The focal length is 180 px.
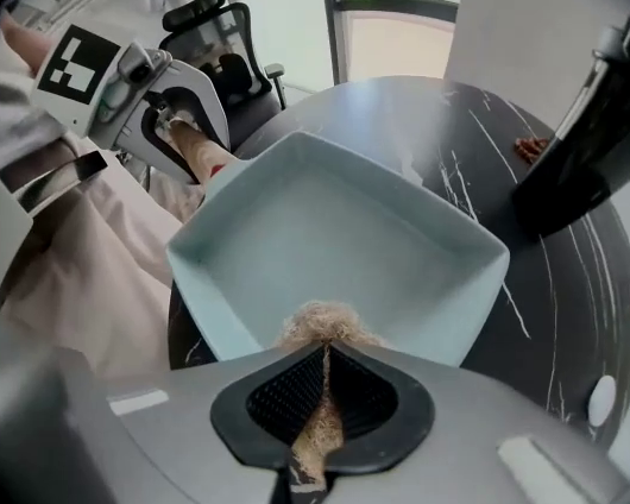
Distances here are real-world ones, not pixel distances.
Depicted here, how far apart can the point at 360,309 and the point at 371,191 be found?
9.8 cm

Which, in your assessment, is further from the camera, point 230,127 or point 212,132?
point 230,127

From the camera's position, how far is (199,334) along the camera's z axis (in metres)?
0.134

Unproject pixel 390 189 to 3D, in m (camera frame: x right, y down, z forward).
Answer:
(0.060, -0.050, 0.132)

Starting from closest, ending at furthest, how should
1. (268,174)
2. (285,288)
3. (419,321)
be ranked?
(419,321)
(285,288)
(268,174)

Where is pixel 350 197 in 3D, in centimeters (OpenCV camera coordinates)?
(3.1, -4.8, 15.4)

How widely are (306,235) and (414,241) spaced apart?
87mm

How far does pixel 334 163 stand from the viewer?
0.155 m

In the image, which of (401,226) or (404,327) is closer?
(404,327)

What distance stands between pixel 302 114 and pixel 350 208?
19.2 centimetres

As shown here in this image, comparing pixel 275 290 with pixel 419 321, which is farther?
pixel 275 290

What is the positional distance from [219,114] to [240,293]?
0.177m

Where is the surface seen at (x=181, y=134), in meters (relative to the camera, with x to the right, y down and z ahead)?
(-0.152, -0.131, 0.158)

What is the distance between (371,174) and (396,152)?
0.233 feet

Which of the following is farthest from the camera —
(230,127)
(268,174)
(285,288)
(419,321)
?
(230,127)

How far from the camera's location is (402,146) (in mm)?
174

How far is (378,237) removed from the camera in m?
0.137

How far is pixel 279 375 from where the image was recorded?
0.065 meters

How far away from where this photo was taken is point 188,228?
133mm

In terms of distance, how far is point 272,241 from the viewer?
152 millimetres

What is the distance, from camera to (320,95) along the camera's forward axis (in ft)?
0.827

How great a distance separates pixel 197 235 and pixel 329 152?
13.6 centimetres

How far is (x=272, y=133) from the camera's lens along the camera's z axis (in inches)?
8.72
